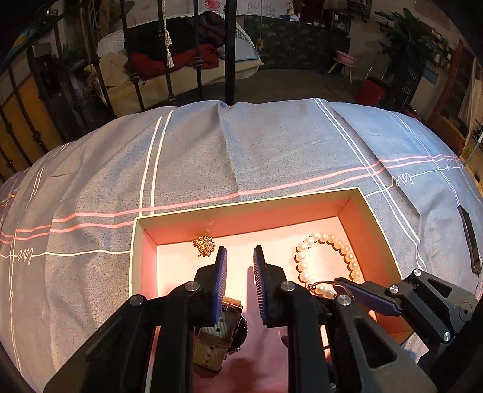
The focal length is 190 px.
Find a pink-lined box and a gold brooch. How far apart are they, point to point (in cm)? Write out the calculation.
Pink-lined box: at (241, 208), depth ≈ 14.0 cm
Gold brooch: at (204, 245), depth ≈ 15.9 cm
Difference in the image plane ≈ 4.7 cm
Depth difference = 15.9 − 14.0 = 1.9 cm
Straight-line distance = √(difference in the image plane² + depth difference²) = √(4.7² + 1.9²) = 5.1 cm
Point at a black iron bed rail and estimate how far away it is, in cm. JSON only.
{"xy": [229, 51], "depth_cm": 50.2}
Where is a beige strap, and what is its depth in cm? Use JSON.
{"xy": [218, 332], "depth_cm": 7.9}
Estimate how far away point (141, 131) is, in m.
0.230
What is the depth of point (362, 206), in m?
0.147
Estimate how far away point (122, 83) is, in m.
0.812
